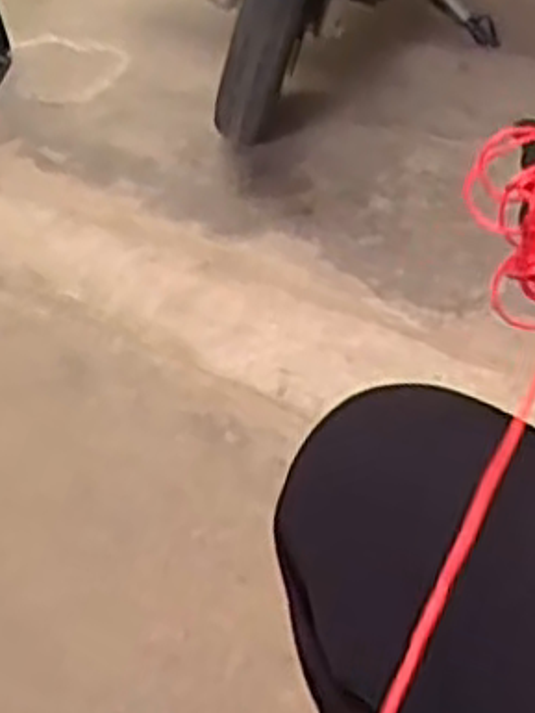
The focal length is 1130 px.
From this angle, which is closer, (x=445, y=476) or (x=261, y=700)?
(x=445, y=476)

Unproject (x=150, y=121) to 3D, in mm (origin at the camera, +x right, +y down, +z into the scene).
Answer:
(-183, -368, 1752)

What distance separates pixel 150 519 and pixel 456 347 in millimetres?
451

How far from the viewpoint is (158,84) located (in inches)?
71.13

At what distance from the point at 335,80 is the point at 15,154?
0.515m

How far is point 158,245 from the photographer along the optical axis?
1485 millimetres

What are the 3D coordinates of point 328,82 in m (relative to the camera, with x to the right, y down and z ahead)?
(0.097, -0.432, 1.769)

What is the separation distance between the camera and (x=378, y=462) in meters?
0.539

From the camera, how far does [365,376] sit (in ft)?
4.313

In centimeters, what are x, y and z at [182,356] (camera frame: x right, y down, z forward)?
(-9.8, 0.0, 130.2)

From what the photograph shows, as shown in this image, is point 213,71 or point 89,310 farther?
point 213,71

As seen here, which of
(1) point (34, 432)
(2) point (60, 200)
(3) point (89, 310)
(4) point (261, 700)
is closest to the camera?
(4) point (261, 700)

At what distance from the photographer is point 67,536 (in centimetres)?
108.6

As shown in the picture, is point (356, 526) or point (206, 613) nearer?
point (356, 526)

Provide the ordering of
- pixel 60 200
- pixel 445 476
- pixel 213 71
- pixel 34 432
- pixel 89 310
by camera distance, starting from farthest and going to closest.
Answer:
pixel 213 71
pixel 60 200
pixel 89 310
pixel 34 432
pixel 445 476

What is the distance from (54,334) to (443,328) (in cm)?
46.7

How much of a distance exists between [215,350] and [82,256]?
0.259 meters

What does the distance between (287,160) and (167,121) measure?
23.4cm

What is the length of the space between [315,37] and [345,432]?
1.260 meters

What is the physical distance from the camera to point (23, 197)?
159.0 centimetres

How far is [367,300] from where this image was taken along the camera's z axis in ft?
4.687

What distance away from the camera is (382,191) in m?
1.606

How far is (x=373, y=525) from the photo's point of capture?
52.8 centimetres
